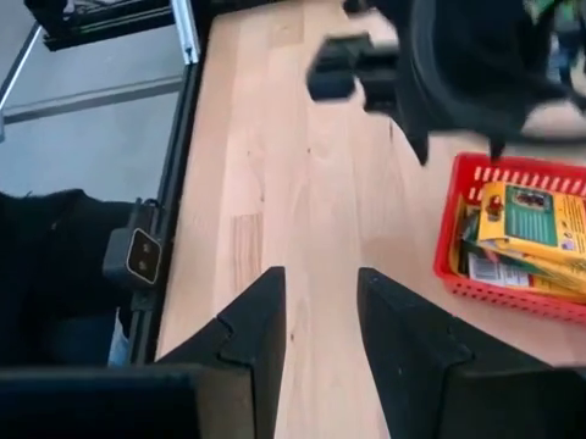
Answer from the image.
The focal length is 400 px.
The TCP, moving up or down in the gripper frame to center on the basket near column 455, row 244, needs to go 8.3cm down.
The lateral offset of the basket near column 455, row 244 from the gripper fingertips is 13.1cm to the right.
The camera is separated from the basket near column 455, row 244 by 33.4cm.
